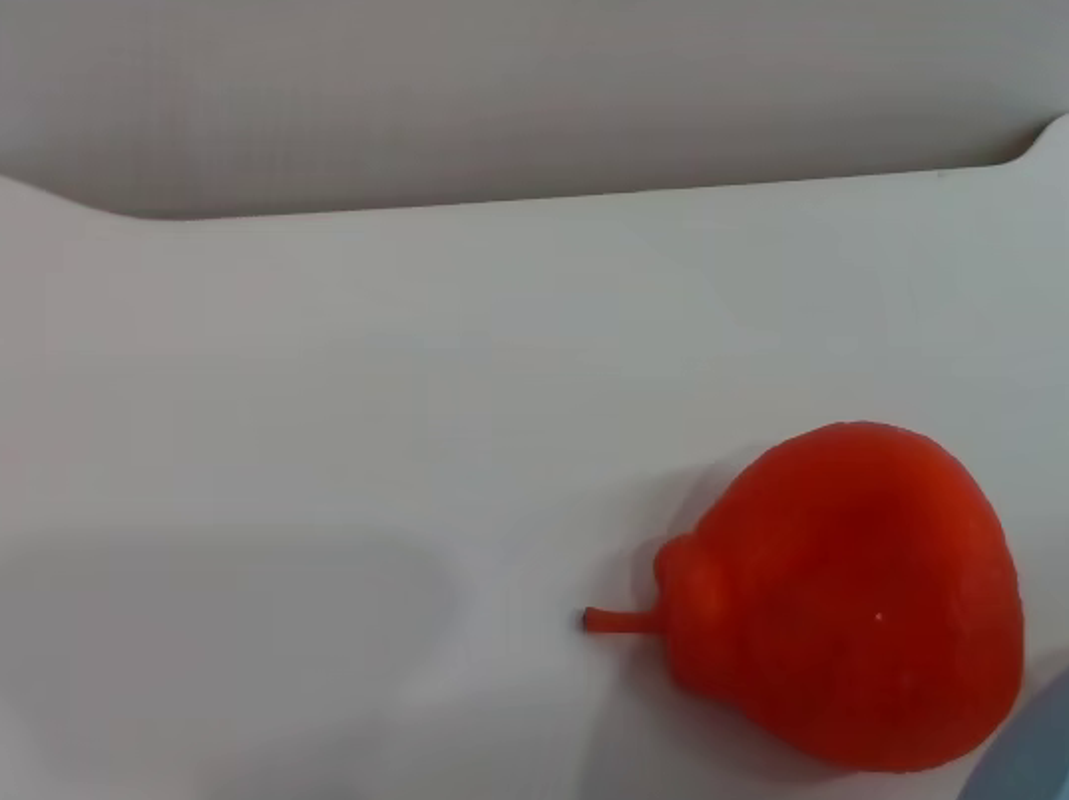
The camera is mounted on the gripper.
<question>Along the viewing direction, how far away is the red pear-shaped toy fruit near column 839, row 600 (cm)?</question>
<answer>27.1</answer>
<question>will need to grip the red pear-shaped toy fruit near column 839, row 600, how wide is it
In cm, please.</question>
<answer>8.1</answer>
